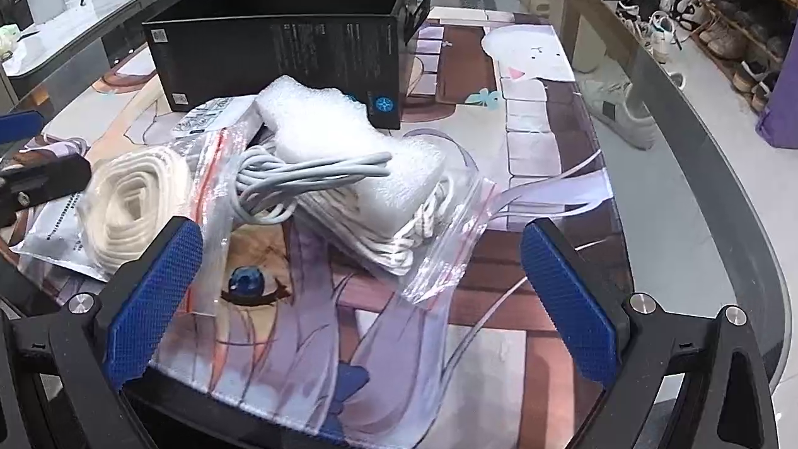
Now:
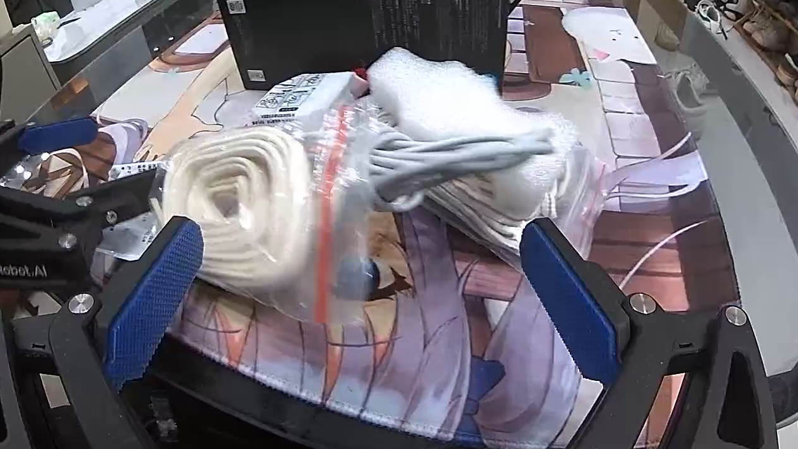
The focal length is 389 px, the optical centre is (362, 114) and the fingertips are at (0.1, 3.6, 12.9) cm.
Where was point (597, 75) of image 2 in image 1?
[507, 94]
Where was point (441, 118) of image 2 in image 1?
[309, 142]
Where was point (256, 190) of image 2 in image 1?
[151, 200]
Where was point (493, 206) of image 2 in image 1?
[364, 224]
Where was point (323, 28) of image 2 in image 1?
[233, 56]
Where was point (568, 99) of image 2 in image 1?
[471, 120]
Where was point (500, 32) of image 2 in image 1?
[392, 58]
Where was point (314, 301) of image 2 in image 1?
[192, 303]
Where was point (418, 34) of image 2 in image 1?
[315, 62]
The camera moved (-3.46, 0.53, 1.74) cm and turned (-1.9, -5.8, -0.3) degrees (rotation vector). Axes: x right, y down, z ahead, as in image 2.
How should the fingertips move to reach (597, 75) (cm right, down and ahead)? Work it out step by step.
Match in image 1: (507, 94)
Lens distortion: too large to triangulate
Estimated depth: about 23.5 cm
Right of the camera: about 16.5 cm
Down from the camera: about -2.7 cm
Offset = (right, down, depth) - fingertips = (16.5, -2.7, 23.5) - (0.1, 3.6, 12.9) = (16.4, -6.3, 10.6) cm
Between the fingers? no
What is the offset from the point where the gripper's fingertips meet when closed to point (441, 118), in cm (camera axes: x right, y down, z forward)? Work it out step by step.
Match in image 1: (309, 142)
Lens distortion: small
Without the rotation = (309, 142) rotated by (1.9, 5.8, 0.3) degrees = (349, 129)
Disparity in x = 349 - 441 = -92 px
Pixels from centre = 349 - 362 = -13 px
Depth = (focal length * move right - pixels from centre * move ahead) / disparity = (389 * (-3.46) - (-13) * 1.74) / (-92) = (-1345.94 - (-22.62)) / (-92) = -1323.32 / (-92) = 14.4 cm
Right of the camera = (x - centre x) * depth / focal length = (441 - 362) * 14.4 / 389 = 2.9 cm
Down from the camera = (y - centre y) * depth / focal length = (118 - 114) * 14.4 / 389 = 0.1 cm
Offset = (right, down, depth) - fingertips = (2.9, 0.1, 14.4) - (0.1, 3.6, 12.9) = (2.8, -3.5, 1.5) cm
Between the fingers? no
